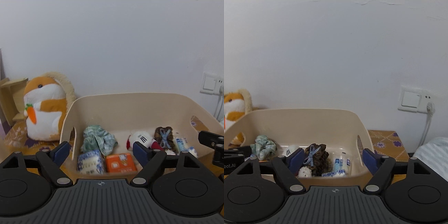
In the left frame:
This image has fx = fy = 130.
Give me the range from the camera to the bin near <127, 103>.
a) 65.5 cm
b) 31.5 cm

b

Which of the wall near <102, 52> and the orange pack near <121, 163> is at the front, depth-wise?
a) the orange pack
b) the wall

a

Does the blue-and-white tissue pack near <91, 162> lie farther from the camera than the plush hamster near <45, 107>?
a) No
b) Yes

a

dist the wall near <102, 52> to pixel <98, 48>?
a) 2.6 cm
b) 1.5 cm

b

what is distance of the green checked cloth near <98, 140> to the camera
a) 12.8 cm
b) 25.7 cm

b

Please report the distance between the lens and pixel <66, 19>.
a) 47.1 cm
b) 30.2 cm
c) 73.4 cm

b

